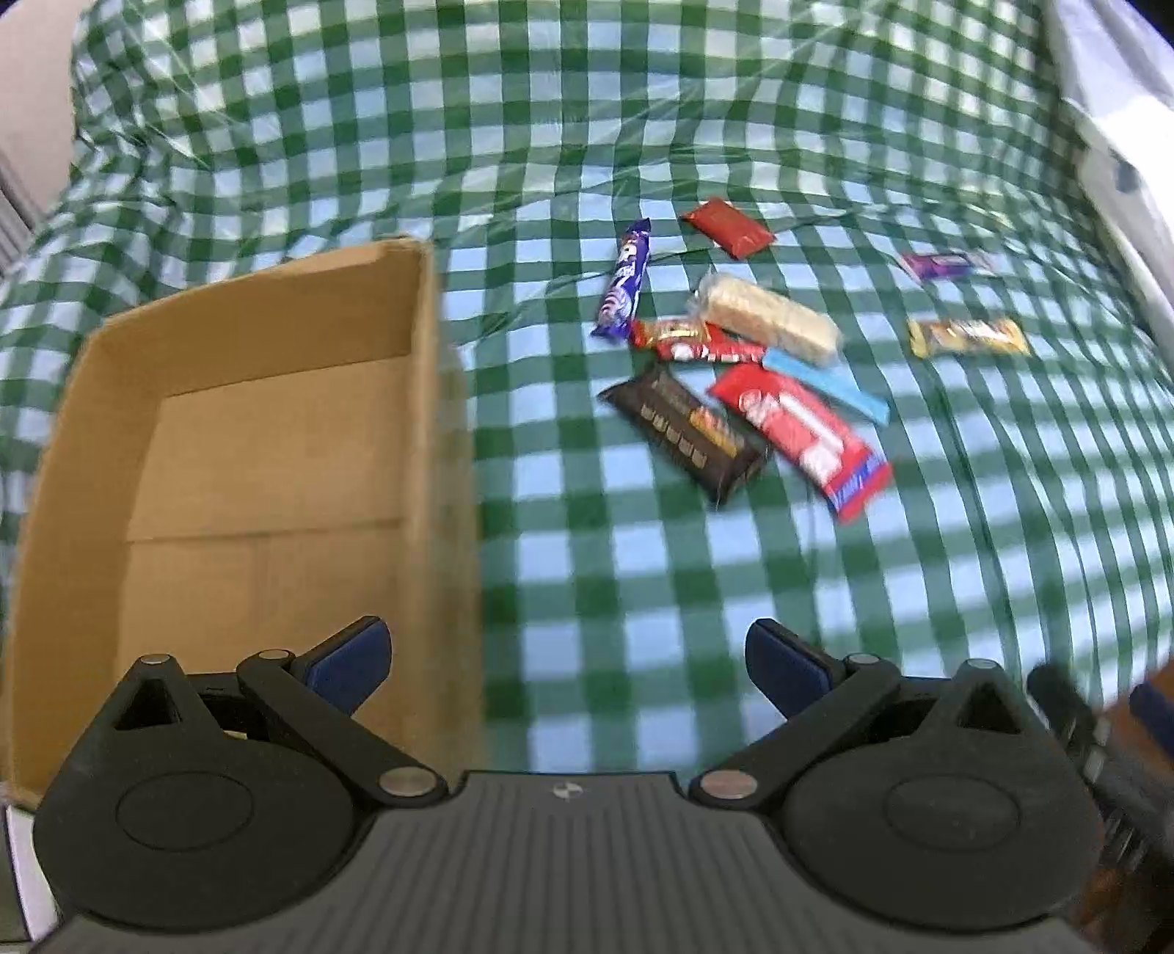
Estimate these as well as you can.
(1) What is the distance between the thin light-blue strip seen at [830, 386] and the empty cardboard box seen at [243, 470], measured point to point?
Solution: Around 42.8 centimeters
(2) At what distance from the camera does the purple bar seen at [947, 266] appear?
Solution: Around 42.1 centimeters
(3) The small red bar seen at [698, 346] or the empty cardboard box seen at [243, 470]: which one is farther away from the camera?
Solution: The small red bar
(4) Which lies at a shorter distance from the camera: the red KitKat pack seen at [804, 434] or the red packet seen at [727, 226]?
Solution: The red KitKat pack
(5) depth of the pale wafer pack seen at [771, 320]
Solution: Around 37.3 centimeters
